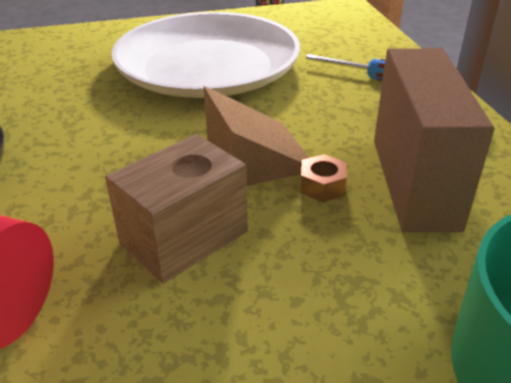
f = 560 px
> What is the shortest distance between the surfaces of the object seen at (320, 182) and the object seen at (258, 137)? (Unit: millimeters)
4 mm
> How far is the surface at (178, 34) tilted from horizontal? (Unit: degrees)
28 deg
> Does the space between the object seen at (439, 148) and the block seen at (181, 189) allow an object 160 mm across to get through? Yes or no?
no
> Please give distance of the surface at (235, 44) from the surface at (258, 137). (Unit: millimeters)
240 mm
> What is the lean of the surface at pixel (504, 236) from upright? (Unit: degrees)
0 deg
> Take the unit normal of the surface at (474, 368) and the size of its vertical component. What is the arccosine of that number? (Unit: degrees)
89 deg
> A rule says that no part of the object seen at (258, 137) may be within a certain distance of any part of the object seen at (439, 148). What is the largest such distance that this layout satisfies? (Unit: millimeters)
49 mm
